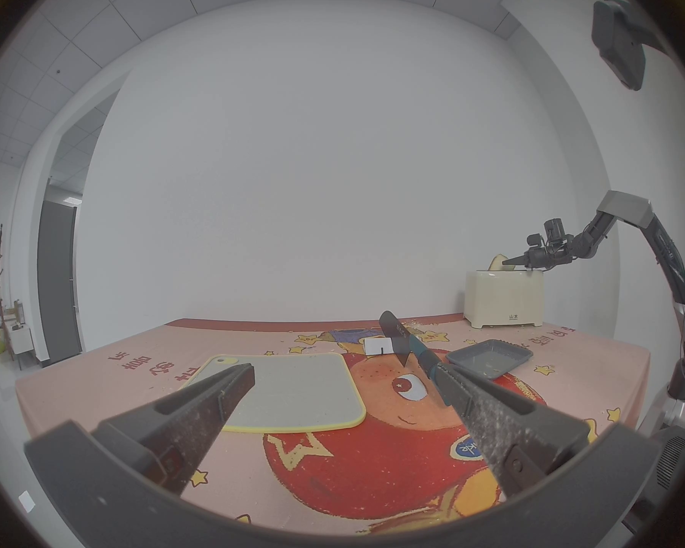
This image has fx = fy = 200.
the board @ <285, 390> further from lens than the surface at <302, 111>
No

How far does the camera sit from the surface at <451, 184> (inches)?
It's roughly 25.8in from the lens.

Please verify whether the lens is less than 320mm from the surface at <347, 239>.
No

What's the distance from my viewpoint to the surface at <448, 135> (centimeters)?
I'd say 65.1cm.

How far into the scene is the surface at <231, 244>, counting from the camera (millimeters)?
The camera is 605mm from the surface at <231, 244>.

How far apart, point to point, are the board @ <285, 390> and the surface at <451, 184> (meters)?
Roughly 0.813m in a straight line.

